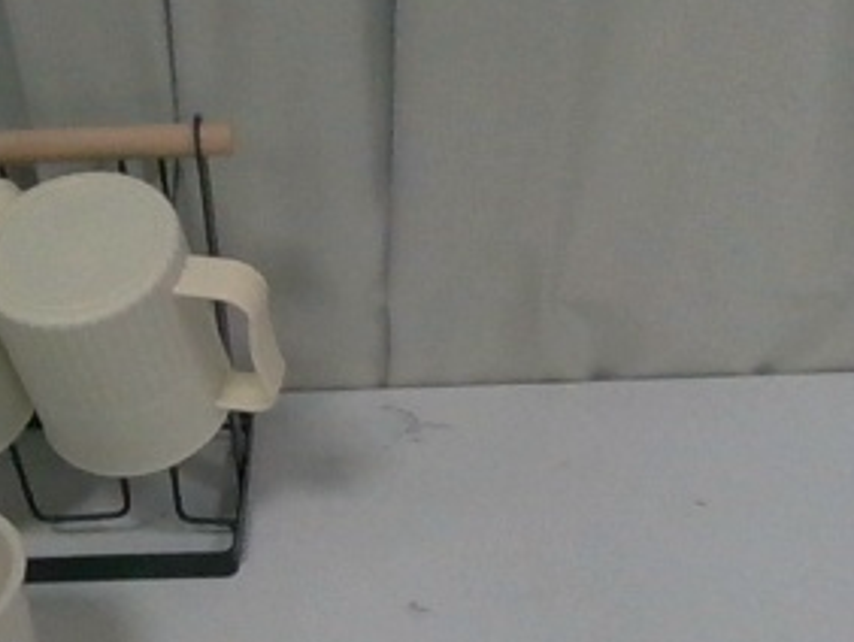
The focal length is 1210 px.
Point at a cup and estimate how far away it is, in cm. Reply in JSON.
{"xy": [92, 283], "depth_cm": 41.9}
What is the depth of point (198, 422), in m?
0.480
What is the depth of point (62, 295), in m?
0.417
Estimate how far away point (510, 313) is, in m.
0.614
